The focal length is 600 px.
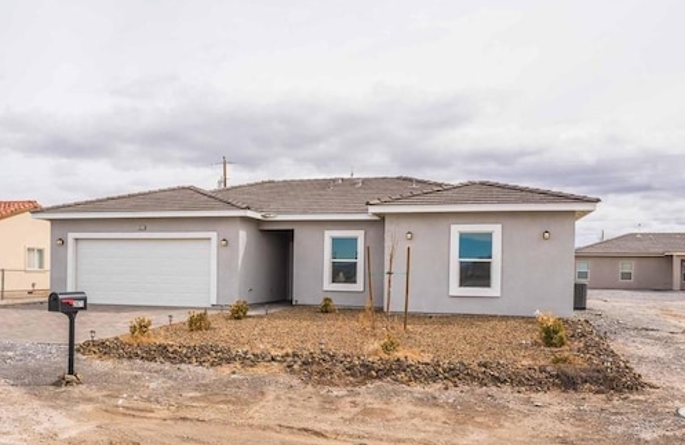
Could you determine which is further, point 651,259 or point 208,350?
point 651,259

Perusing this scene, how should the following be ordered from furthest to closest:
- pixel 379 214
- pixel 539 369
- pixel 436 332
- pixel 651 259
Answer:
pixel 651 259, pixel 379 214, pixel 436 332, pixel 539 369

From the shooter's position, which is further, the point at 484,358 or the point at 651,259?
the point at 651,259

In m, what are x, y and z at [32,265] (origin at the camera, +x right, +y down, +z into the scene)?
(-14.20, 1.96, 26.70)

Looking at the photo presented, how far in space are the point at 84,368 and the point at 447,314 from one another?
30.6 ft

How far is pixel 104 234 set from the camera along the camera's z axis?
17981 millimetres

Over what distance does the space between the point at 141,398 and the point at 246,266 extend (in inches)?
412

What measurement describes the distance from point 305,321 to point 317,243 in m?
4.49

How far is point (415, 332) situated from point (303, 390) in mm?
4792

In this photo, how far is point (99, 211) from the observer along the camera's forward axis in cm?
1789

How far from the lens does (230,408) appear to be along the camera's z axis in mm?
6742

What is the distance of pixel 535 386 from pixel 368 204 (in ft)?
27.9

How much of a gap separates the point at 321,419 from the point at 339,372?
1.89 meters

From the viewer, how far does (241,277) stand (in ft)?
56.6

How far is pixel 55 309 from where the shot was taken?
7664mm

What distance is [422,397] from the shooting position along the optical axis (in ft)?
23.8

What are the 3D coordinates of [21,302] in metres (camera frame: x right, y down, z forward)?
(-11.01, 2.74, 19.96)

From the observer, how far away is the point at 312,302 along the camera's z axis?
58.1ft

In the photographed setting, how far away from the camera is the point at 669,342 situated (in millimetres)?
12516

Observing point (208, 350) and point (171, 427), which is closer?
point (171, 427)

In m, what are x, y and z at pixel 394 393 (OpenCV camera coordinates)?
(0.64, 2.12, 7.41)

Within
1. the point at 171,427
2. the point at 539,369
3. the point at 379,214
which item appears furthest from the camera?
the point at 379,214

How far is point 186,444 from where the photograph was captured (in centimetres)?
544
